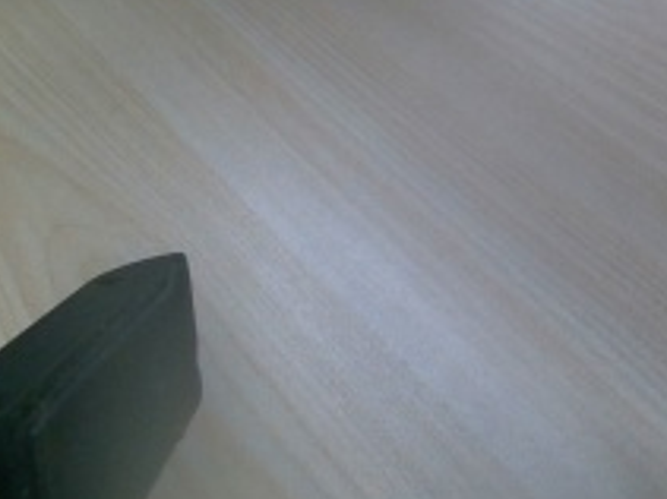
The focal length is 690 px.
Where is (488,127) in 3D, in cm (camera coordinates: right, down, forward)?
(4.0, -3.2, 17.4)

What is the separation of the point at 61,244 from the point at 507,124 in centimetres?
11.2

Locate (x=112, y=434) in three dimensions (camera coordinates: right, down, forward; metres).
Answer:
(-0.023, 0.019, 0.077)

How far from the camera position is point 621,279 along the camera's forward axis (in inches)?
5.82

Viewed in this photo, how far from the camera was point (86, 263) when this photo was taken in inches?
6.60

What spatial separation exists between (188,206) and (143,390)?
94 mm

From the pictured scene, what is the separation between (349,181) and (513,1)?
0.080 meters

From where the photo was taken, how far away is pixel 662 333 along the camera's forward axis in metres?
0.140

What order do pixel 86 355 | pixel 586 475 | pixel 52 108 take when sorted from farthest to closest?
pixel 52 108 > pixel 586 475 > pixel 86 355

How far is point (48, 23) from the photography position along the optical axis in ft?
0.693

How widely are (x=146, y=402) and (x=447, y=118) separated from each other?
0.388ft

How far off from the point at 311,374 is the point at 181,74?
0.313ft

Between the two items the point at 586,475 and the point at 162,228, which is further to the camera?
the point at 162,228

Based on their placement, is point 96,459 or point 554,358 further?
point 554,358

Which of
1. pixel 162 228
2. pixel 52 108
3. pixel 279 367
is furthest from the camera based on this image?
pixel 52 108

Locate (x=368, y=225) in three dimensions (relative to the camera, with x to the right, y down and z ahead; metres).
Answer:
(0.009, -0.006, 0.164)

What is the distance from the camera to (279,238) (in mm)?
165

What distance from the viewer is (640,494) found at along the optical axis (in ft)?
0.411

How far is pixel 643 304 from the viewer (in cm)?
14.4

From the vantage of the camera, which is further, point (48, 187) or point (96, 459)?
point (48, 187)

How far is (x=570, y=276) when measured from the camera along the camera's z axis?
0.492 ft

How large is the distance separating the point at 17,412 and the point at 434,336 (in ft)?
0.317

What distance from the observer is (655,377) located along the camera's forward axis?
0.446 feet
